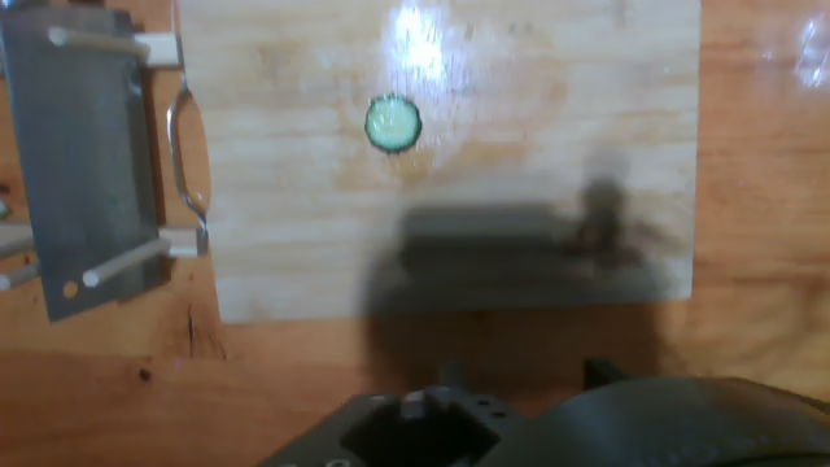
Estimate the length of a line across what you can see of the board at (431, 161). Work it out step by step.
Actual size ~ 32.4 cm
Opposite edges: (209, 161), (694, 161)
Size in pixels = 694 - 209 = 485 px
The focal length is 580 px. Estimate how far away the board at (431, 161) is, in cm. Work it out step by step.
Distance = focal length * actual size / size in pixels = 580 * 32.4 / 485 = 38.7 cm
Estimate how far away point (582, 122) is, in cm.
38.8
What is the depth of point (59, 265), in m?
0.337
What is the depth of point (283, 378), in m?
0.444
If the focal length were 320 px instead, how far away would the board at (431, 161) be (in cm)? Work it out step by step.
Distance = focal length * actual size / size in pixels = 320 * 32.4 / 485 = 21.4 cm
